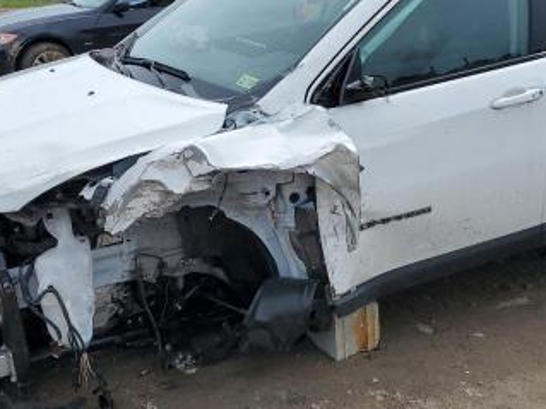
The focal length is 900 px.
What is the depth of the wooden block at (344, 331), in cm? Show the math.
Edges: (310, 339), (380, 315)
Real size ≈ 34.5 cm
Size in the image = √((380 - 310)² + (339 - 315)²) = 74 px
Depth = focal length × real size / size in the image = 900 × 34.5 / 74 = 419.6 cm
